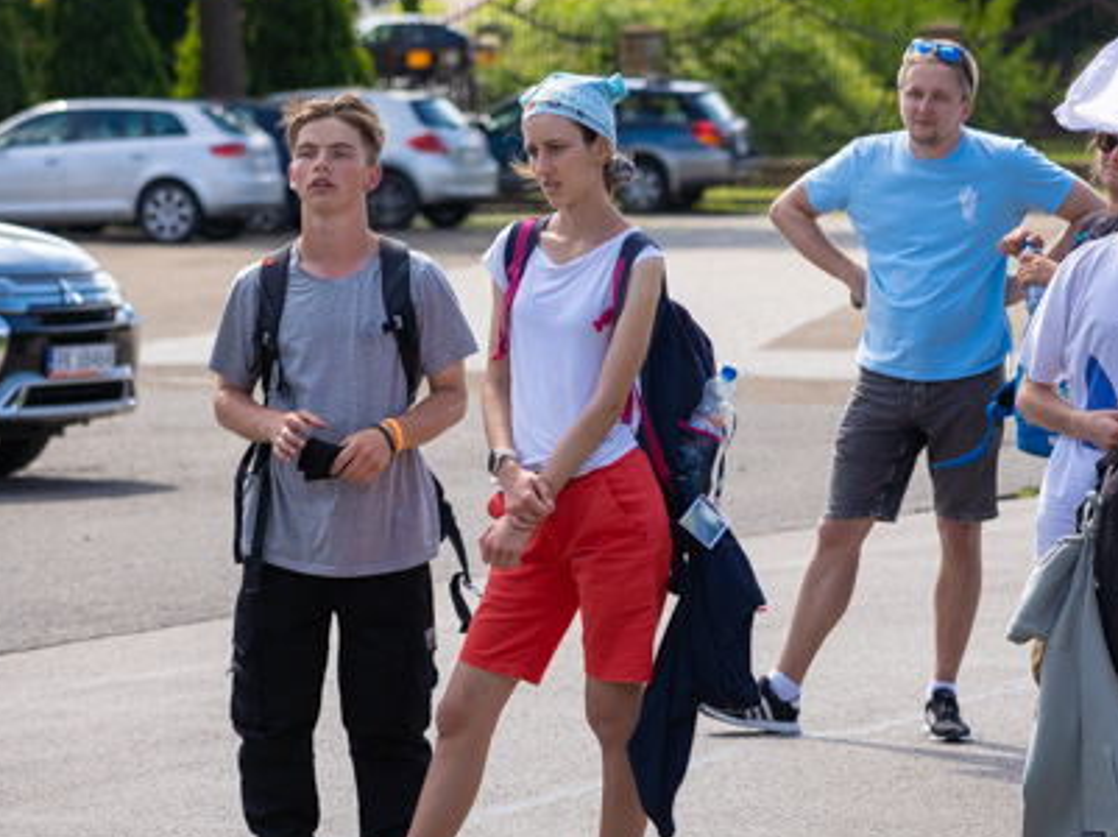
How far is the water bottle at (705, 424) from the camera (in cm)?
1373.5
